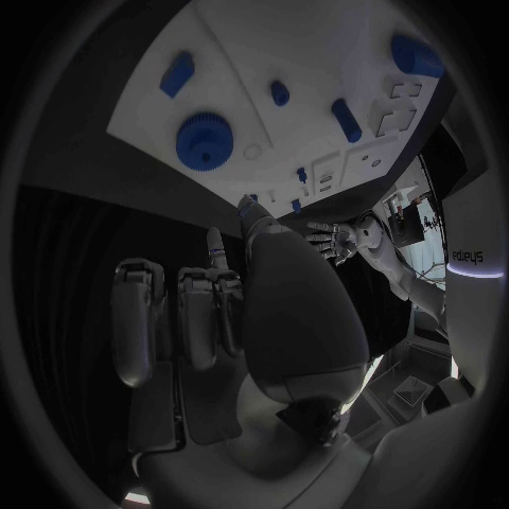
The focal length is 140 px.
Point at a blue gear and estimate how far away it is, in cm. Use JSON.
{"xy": [206, 140], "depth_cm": 11.3}
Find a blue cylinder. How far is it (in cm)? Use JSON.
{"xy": [341, 111], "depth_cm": 9.6}
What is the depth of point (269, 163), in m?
0.193
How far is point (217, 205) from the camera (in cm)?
25.8
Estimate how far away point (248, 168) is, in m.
0.191
